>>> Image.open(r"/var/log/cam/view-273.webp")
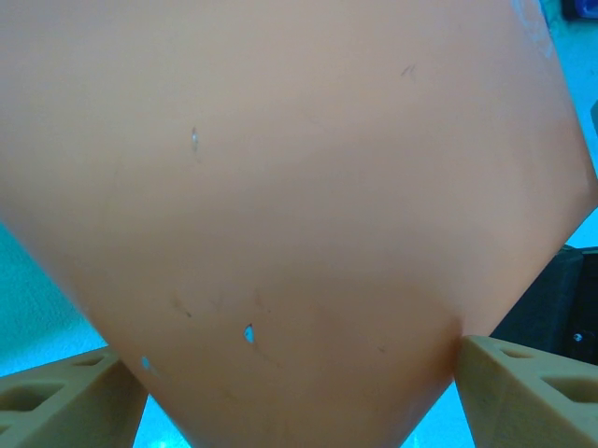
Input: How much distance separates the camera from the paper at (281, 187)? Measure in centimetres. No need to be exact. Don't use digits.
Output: eight centimetres
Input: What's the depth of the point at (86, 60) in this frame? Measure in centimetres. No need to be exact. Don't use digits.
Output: seven centimetres
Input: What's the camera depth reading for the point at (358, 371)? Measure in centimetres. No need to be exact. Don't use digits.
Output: nine centimetres
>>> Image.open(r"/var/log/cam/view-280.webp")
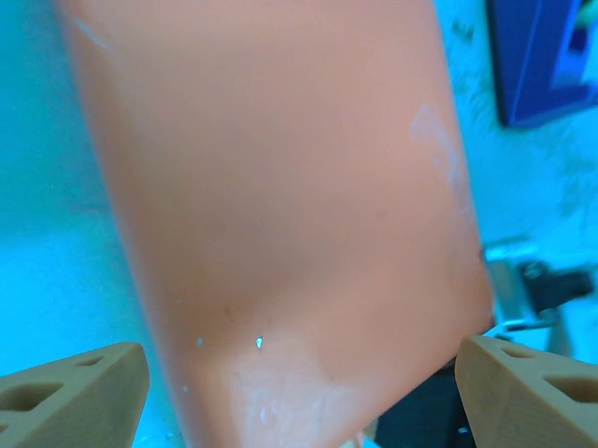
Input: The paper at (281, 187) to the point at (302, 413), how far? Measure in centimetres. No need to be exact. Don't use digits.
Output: eight centimetres
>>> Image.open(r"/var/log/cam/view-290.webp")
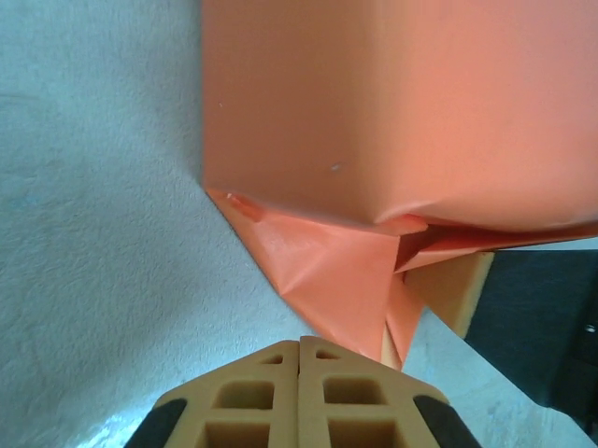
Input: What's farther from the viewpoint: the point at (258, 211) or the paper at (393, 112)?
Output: the point at (258, 211)
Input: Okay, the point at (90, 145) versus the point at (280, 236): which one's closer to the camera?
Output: the point at (90, 145)
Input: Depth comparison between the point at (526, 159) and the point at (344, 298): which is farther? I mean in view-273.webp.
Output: the point at (526, 159)
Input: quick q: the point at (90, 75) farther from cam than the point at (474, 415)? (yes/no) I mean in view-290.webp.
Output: no
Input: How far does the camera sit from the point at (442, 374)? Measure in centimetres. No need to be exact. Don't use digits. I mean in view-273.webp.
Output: ten centimetres
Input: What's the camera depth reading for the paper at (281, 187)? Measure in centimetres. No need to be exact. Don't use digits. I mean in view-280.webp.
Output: twelve centimetres
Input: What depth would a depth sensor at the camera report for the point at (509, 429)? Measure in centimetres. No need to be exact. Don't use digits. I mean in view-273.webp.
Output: seven centimetres
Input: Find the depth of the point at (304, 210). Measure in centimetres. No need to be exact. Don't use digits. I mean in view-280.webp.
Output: twelve centimetres
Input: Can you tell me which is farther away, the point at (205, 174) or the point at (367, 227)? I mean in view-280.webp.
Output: the point at (367, 227)
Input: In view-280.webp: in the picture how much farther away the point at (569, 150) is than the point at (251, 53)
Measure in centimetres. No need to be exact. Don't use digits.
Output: twenty-nine centimetres
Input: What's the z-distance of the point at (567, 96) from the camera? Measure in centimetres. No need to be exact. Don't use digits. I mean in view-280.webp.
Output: twenty-eight centimetres
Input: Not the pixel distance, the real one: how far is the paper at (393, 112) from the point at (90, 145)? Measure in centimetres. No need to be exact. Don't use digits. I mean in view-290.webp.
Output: eight centimetres
